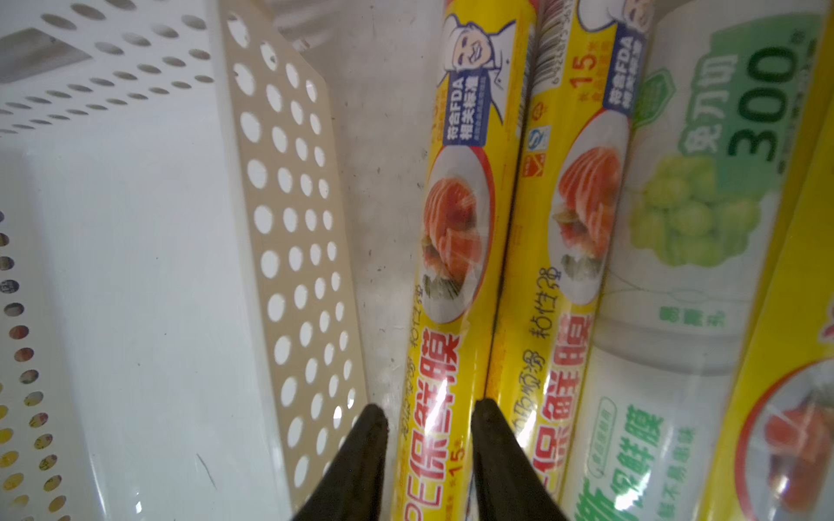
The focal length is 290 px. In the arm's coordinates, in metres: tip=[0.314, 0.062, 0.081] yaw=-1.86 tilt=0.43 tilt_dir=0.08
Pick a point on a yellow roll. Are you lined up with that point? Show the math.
Yellow roll: at (451, 235)
Going straight down, the gripper lands at: (433, 376)
Error right in the picture ~ 0.007 m
Error up in the picture ~ 0.057 m
Picture right, in the arm's axes = (cos(yaw), sin(yaw)) = (cos(-1.86), sin(-1.86)) = (-0.285, -0.958)
Picture up, in the arm's axes = (-sin(yaw), cos(yaw)) = (0.958, -0.285)
Move = error right * picture right + error up * picture up = 0.007 * (-0.285, -0.958) + 0.057 * (0.958, -0.285) = (0.053, -0.023) m
New position = tip + move = (0.314, 0.062) + (0.053, -0.023) = (0.367, 0.039) m
Length of the move = sqrt(0.053**2 + (-0.023)**2) = 0.058 m
Lined up (within 0.02 m)? 0.058 >= 0.02, so no
